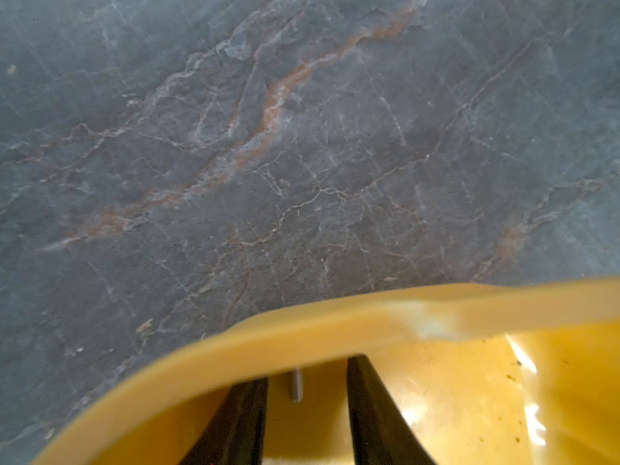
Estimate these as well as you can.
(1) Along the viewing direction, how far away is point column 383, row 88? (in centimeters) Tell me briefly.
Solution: Roughly 11.0 centimetres from the viewpoint.
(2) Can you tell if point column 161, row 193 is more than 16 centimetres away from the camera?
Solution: Nope.
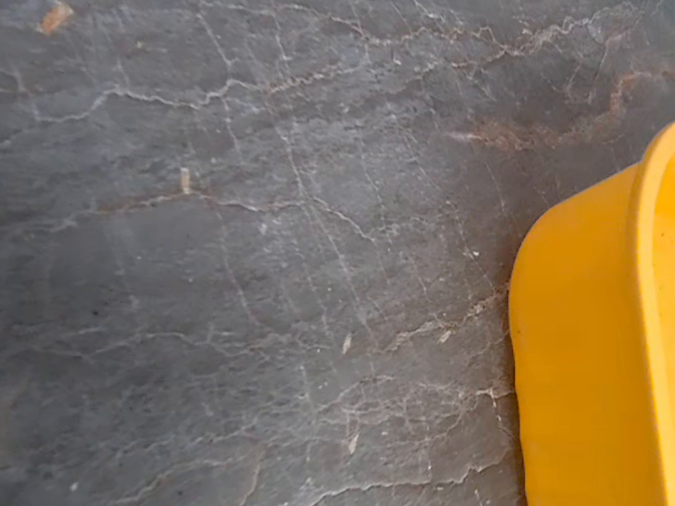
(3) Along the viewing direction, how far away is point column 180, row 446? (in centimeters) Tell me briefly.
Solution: Roughly 15.0 centimetres from the viewpoint.
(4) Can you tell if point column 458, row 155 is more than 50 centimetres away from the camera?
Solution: Nope.
